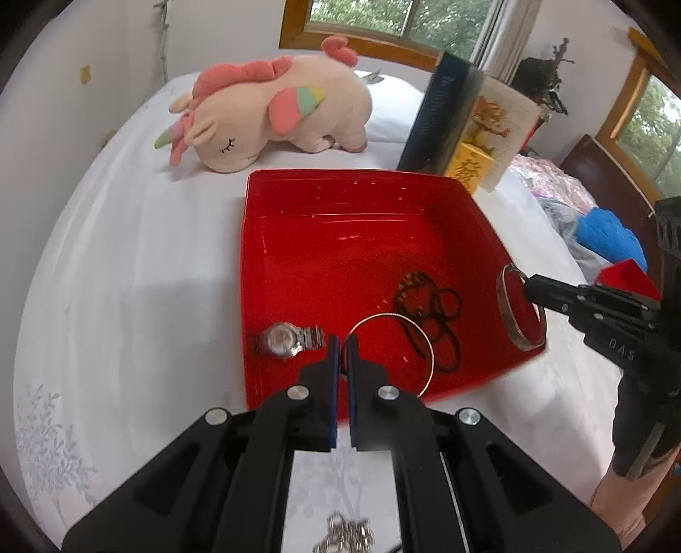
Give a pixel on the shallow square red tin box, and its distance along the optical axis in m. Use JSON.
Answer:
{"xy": [273, 238], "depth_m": 0.276}

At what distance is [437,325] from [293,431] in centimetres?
21.6

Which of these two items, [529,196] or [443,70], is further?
[529,196]

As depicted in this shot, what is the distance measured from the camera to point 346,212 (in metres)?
0.31

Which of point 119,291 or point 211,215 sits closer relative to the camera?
point 119,291

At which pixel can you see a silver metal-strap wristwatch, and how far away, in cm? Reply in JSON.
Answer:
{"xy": [287, 338], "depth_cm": 20.5}

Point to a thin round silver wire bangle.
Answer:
(428, 349)

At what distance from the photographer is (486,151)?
337 millimetres

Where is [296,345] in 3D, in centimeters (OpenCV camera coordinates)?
(-3.6, 5.2, 20.3)

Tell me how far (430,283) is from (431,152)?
0.661 feet

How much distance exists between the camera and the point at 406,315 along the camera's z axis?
0.818ft

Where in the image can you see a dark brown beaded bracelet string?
(430, 306)

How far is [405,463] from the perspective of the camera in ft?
0.15

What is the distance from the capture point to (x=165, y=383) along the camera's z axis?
0.572 feet

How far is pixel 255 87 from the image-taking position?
0.24m

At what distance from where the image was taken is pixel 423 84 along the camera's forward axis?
147.3 centimetres

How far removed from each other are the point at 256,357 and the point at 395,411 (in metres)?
0.15

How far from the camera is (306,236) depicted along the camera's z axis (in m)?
0.28

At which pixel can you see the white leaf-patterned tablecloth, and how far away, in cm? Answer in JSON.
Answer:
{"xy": [128, 277], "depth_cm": 21.7}

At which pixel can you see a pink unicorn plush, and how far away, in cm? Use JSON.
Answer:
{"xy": [264, 115], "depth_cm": 25.9}

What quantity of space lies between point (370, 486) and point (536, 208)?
0.59 m

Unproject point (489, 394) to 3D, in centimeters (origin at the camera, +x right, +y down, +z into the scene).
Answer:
(14.9, 11.6, 21.4)

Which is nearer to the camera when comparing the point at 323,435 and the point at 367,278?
the point at 323,435
